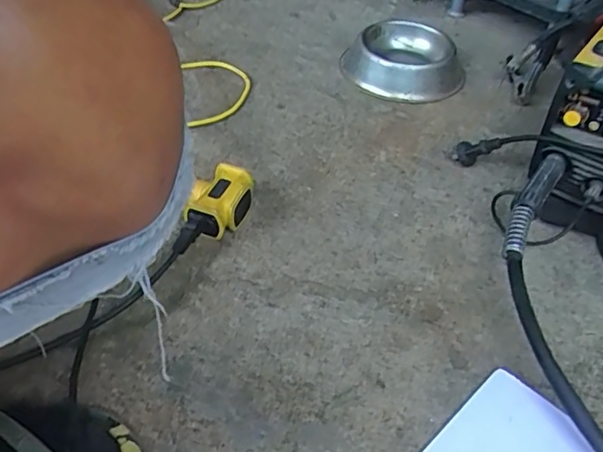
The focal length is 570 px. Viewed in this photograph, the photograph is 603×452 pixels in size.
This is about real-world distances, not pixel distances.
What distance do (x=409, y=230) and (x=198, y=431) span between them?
13.20 inches

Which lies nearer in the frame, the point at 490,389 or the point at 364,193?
the point at 490,389

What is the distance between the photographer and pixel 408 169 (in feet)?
2.503

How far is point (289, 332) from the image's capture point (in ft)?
1.838

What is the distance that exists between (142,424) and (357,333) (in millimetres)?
216

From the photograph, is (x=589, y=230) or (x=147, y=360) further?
(x=589, y=230)

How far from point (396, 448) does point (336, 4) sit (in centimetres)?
84.5

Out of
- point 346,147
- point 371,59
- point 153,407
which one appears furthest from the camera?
point 371,59

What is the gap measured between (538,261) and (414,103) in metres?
0.335

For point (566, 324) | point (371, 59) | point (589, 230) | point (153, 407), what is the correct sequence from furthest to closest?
point (371, 59) > point (589, 230) > point (566, 324) > point (153, 407)

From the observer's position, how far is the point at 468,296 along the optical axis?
60.6 cm

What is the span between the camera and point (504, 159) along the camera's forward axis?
30.88 inches

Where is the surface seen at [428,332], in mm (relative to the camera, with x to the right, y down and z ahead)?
(127, 107, 567)

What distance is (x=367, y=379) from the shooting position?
1.724ft

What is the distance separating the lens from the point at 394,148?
78.8 centimetres

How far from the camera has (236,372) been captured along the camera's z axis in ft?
1.734

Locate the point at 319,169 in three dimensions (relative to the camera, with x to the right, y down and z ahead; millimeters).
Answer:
(24, -75, 744)

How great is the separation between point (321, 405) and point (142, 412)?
0.158 meters

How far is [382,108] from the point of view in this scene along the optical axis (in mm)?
852

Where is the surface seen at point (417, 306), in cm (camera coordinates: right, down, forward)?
(12.1, 8.4, 59.1)

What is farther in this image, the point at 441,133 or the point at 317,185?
the point at 441,133

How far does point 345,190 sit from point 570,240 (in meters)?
0.273

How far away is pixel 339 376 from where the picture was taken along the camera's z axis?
528 mm
